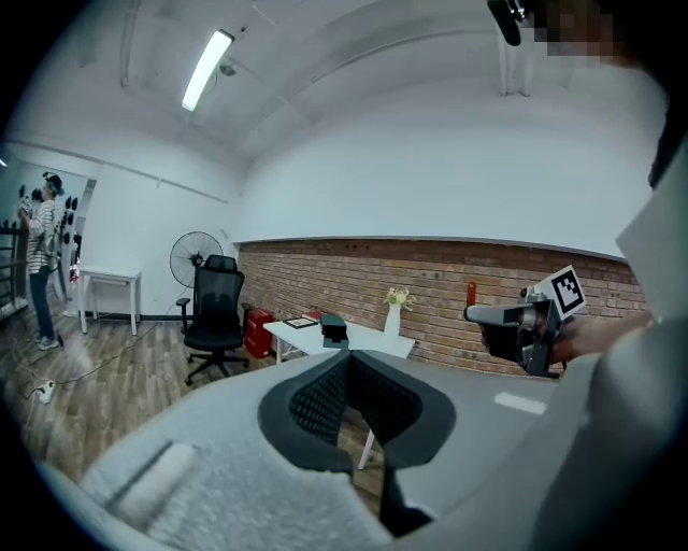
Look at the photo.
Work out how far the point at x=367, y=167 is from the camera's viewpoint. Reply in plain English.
I'd estimate 1.20 m.

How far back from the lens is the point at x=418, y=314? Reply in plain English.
It's roughly 1.02 m from the lens.

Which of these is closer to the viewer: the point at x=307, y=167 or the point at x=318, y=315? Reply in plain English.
That would be the point at x=318, y=315.

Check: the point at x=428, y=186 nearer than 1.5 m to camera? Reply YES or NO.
YES.

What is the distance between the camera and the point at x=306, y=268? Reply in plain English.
I'd say 1.63 m.

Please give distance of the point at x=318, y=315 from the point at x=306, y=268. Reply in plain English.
Somewhere around 0.57 m.

